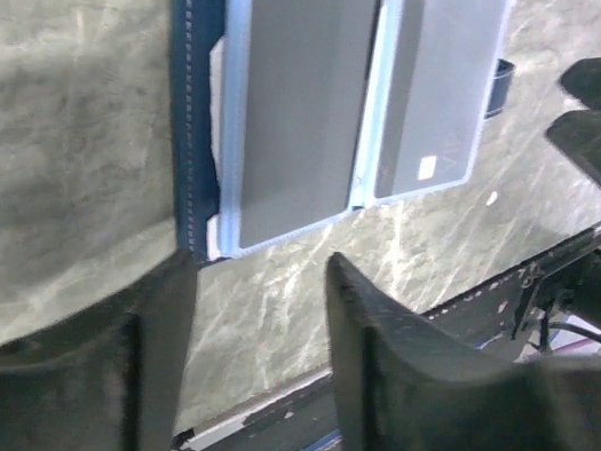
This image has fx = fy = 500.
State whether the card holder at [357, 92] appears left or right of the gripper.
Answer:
Right.
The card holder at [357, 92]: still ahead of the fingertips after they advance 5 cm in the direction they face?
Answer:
Yep.
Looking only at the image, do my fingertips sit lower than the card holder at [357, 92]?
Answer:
Yep.
